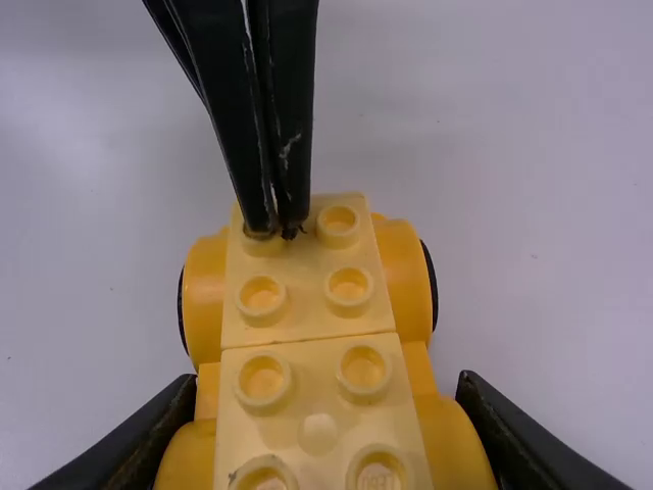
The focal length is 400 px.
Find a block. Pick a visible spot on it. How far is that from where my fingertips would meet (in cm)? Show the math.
Where the fingertips would meet: at (330, 396), depth ≈ 9.5 cm
Block: at (318, 413), depth ≈ 6.5 cm
Ahead = object depth - fingertip depth = 6.5 - 9.5 = -3.0 cm
Right of the fingertips ≈ -0.2 cm
Down from the fingertips ≈ -0.8 cm
Distance = sqrt(ahead^2 + right^2 + down^2) = sqrt((-3.0)^2 + (-0.2)^2 + (-0.8)^2) = 3.1 cm
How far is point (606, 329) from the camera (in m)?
0.113
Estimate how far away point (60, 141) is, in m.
0.177
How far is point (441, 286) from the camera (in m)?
0.124
